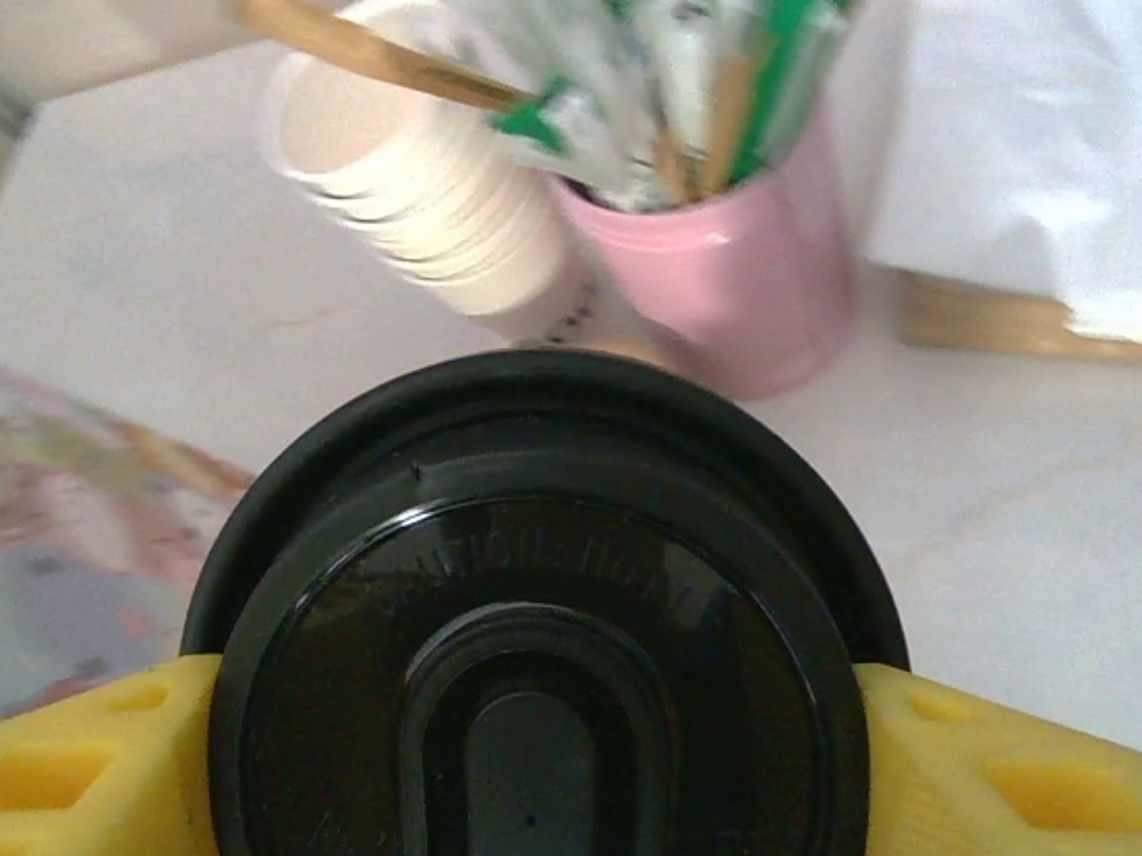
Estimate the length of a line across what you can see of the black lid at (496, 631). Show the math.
Real size ≈ 8.2 cm
Edge pixels: (187, 634), (898, 629)
Size in the image = √((898 - 187)² + (634 - 629)²) = 711 px
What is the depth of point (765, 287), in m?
0.31
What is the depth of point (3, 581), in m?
0.20
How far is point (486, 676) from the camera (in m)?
0.08
